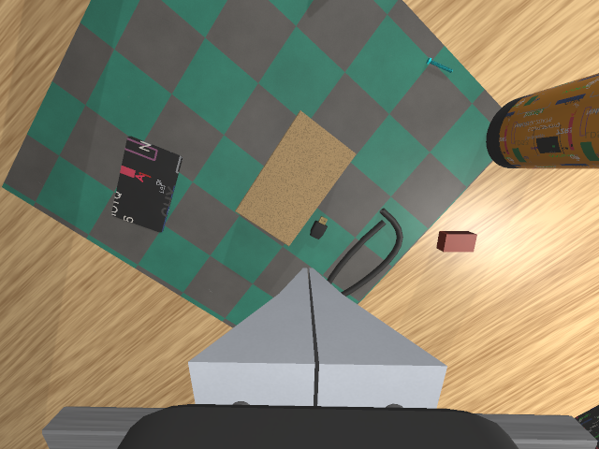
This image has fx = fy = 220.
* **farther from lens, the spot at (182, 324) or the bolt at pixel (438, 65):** spot at (182, 324)
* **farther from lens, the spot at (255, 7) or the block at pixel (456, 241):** block at pixel (456, 241)
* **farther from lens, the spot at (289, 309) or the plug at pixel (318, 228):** plug at pixel (318, 228)
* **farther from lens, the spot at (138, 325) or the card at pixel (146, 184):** spot at (138, 325)
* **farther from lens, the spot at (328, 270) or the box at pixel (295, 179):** spot at (328, 270)
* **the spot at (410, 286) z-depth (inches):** 10.6
